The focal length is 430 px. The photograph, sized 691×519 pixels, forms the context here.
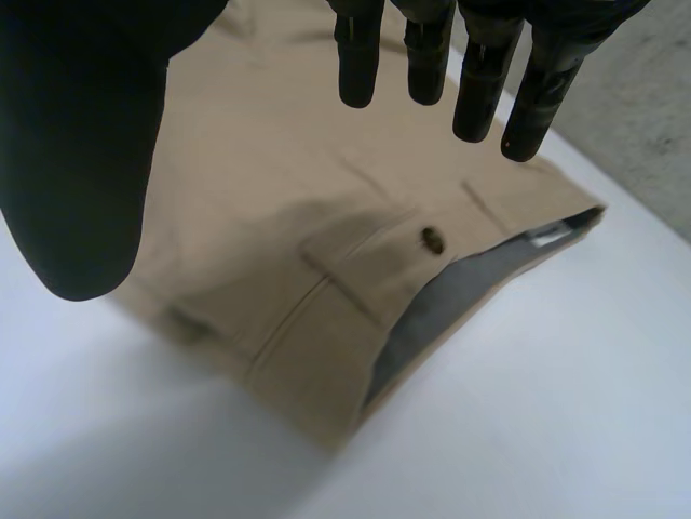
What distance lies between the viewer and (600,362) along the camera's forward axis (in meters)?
0.362

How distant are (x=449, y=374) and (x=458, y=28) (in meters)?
0.631

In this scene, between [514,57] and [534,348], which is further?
[514,57]

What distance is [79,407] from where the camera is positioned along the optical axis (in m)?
0.230

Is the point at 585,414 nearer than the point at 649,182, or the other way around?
the point at 585,414

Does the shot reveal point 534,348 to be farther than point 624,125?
No

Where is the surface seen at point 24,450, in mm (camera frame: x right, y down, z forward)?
(-159, 97, 211)

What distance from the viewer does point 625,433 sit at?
33.1 centimetres

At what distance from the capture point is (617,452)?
0.318 m

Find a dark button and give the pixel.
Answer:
(432,239)

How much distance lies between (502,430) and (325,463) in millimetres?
133

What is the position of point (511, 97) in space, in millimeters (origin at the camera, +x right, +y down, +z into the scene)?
(267, -249, 666)

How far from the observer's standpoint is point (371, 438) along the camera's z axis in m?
0.268

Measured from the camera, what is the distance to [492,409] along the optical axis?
0.306 m

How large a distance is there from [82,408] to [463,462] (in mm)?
232

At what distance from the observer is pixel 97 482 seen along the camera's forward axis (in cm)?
21.2

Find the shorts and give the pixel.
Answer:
(271, 162)

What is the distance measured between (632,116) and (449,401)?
516mm

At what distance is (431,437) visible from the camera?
11.03 inches
